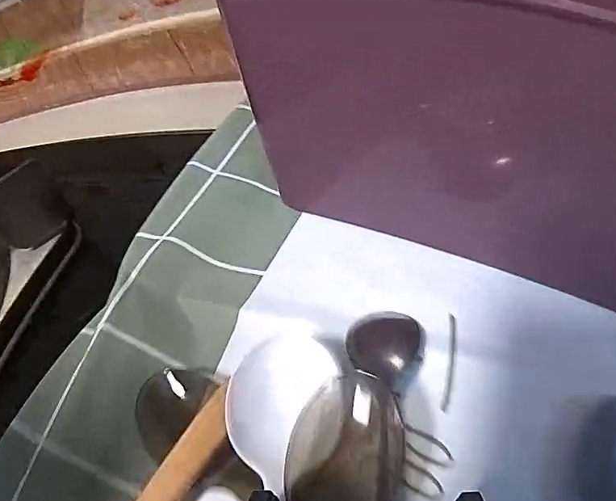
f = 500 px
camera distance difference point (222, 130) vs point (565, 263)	0.104 m
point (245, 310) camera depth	0.187 m
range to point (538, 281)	0.167 m
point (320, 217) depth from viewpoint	0.216 m
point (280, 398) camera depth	0.151 m
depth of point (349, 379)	0.151 m
